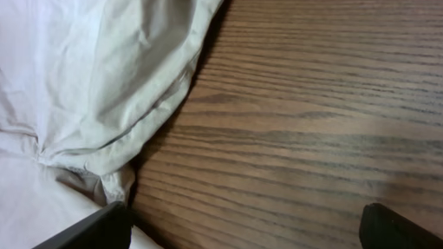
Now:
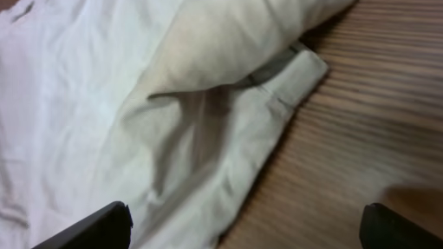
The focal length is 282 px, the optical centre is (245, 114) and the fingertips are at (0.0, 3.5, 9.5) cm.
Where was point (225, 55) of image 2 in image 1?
out of view
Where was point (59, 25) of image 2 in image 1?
out of view
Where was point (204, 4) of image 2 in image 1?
out of view
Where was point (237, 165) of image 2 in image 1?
[198, 14]
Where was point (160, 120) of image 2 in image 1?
out of view
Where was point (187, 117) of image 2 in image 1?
out of view
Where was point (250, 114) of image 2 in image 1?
out of view
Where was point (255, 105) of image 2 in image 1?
out of view
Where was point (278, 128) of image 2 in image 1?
out of view
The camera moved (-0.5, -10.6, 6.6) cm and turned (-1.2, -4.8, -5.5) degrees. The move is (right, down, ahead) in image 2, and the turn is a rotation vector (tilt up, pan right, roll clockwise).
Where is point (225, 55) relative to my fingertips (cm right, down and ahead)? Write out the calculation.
Match in image 1: out of view, so can't triangulate
Depth ≈ 11.4 cm
Right of the camera = (x − centre x) × depth / focal length = (225 − 245) × 11.4 / 282 = -0.8 cm
Down from the camera = (y − centre y) × depth / focal length = (55 − 114) × 11.4 / 282 = -2.4 cm
From the fingertips = (right, down, depth) − fingertips = (-0.8, -2.4, 11.4) − (0.0, 3.5, 9.5) = (-0.8, -5.9, 1.9) cm
Would the fingertips close on that exact spot? no
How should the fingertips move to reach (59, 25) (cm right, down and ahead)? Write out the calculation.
Match in image 1: out of view, so can't triangulate
Depth ≈ 25.4 cm
Right of the camera ≈ -17.0 cm
Down from the camera ≈ -8.1 cm
From the fingertips = (right, down, depth) − fingertips = (-17.0, -8.1, 25.4) − (0.0, 3.5, 9.5) = (-17.0, -11.6, 15.9) cm
Would the fingertips close on that exact spot? no
